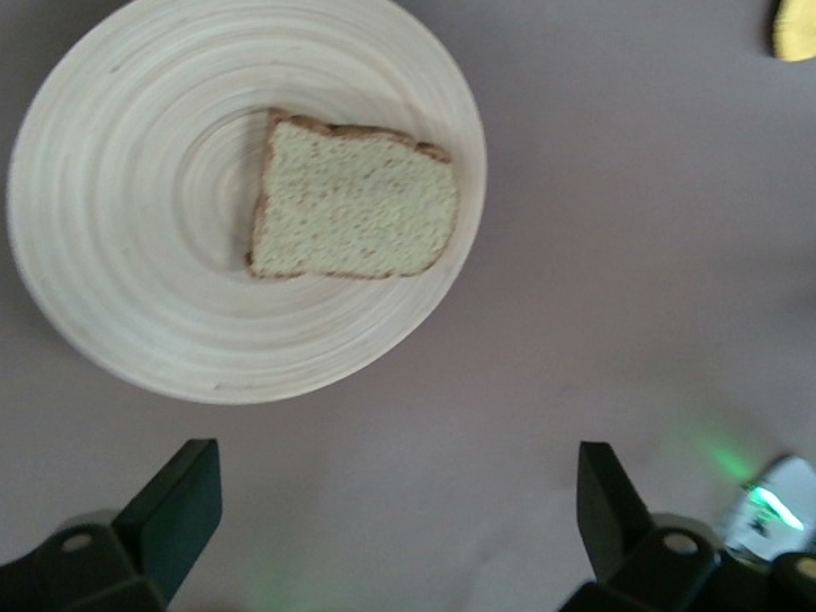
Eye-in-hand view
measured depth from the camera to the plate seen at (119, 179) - 36.3 cm.
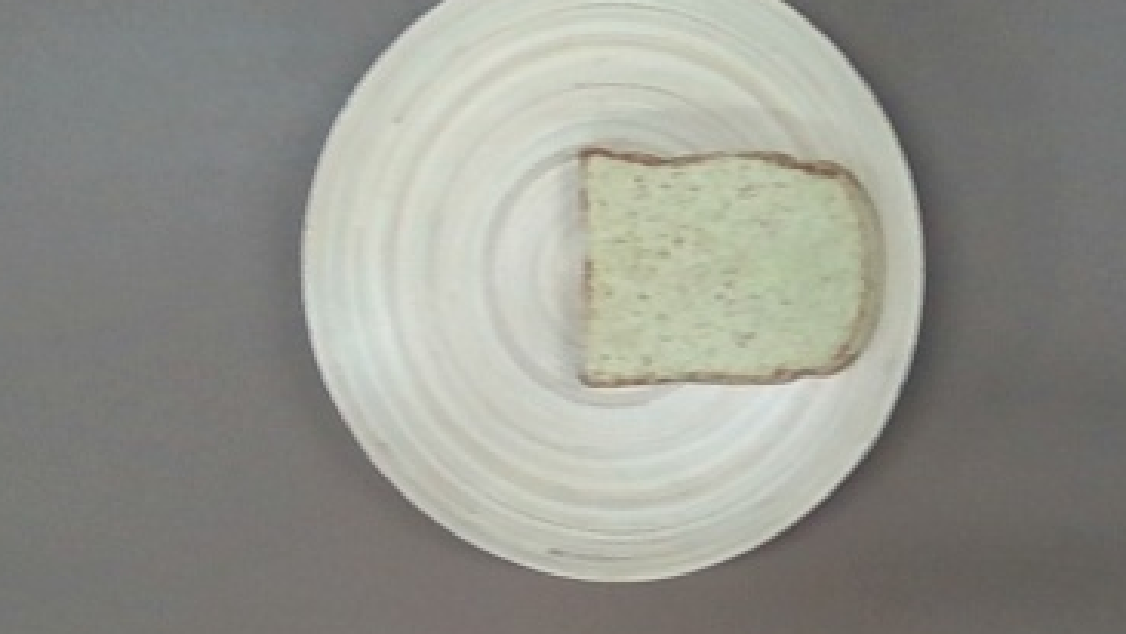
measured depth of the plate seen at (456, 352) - 61.9 cm.
